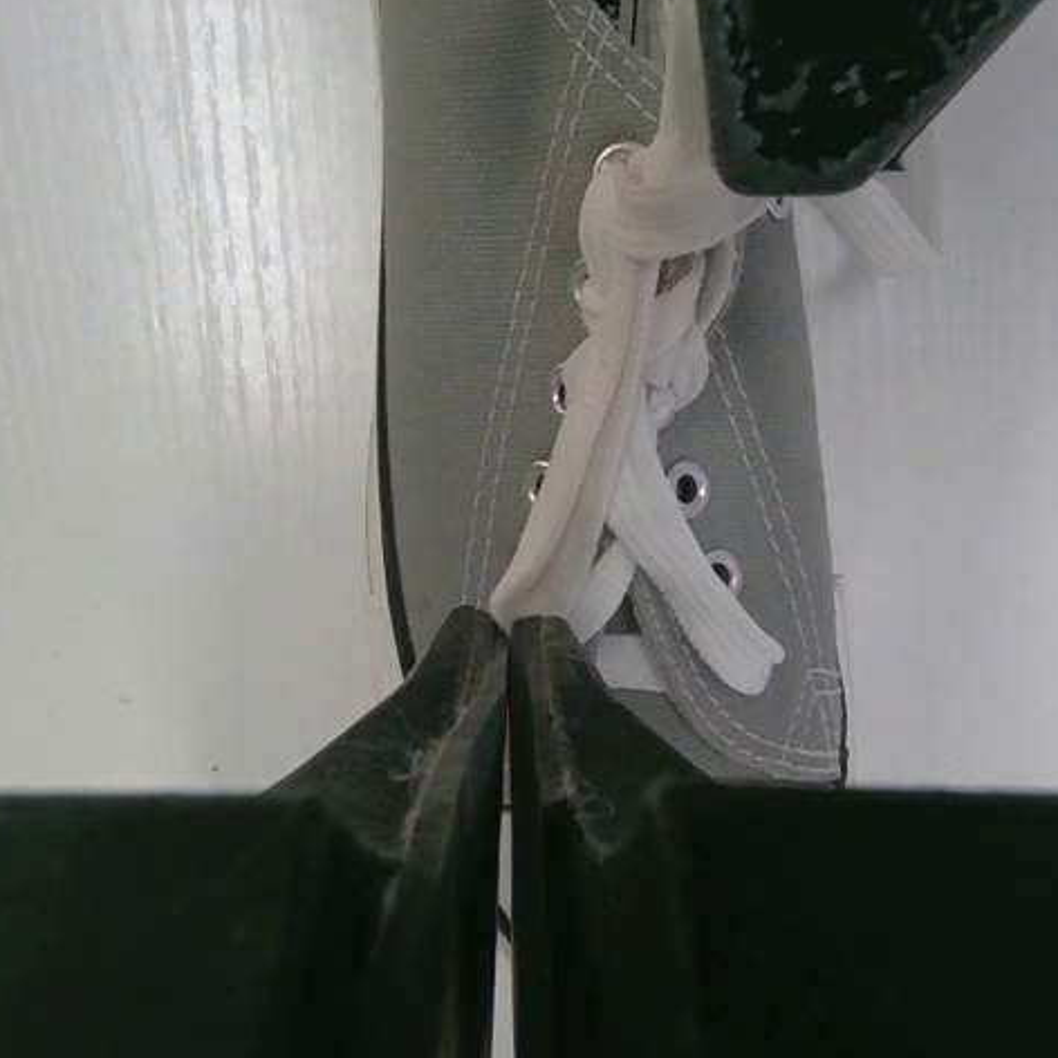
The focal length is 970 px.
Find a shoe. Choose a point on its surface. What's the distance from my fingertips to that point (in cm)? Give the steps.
Where the fingertips would meet: at (507, 634), depth ≈ 14.9 cm
Shoe: at (606, 498), depth ≈ 14.0 cm
Forward = object depth − fingertip depth = 14.0 − 14.9 = -0.9 cm
Right of the fingertips ≈ 1.4 cm
Down from the fingertips ≈ -2.1 cm
Total distance = √(forward² + right² + down²) = √((-0.9)² + 1.4² + (-2.1)²) = 2.7 cm
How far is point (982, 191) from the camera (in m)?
0.194
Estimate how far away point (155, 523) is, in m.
0.203
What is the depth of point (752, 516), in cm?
15.9
